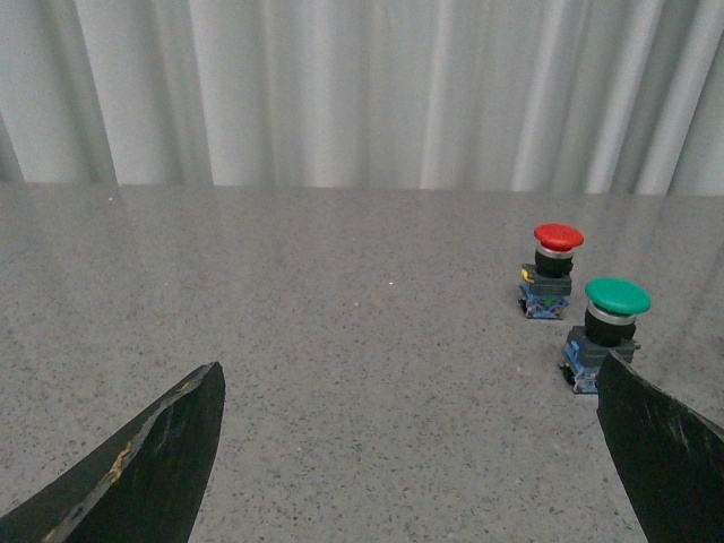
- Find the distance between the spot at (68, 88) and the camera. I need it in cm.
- It's 65.7 cm away.
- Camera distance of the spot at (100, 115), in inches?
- I'd estimate 26.3 in.
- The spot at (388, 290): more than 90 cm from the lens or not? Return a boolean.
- False
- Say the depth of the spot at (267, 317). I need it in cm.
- It's 38.9 cm away.
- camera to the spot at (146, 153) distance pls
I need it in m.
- That's 0.681 m.
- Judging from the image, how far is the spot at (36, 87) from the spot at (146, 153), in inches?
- Roughly 6.5 in in a straight line.
